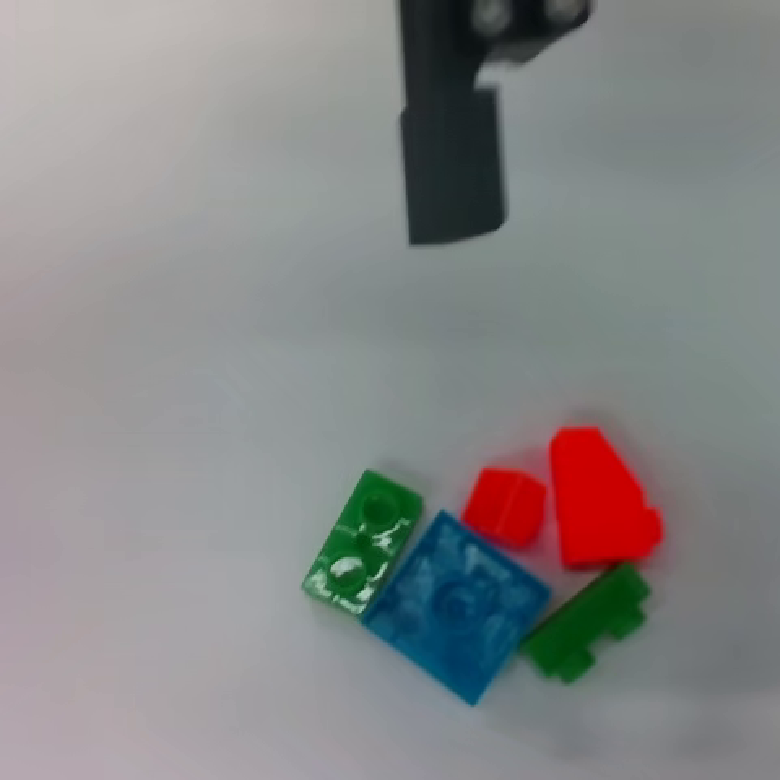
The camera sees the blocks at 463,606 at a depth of 9.0 inches.
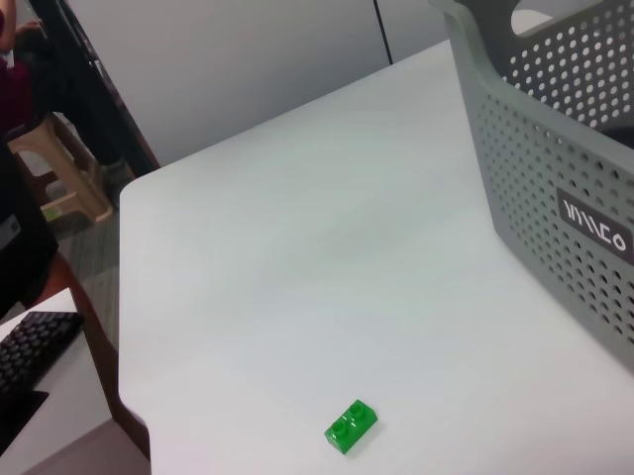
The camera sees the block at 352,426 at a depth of 14.8 inches.
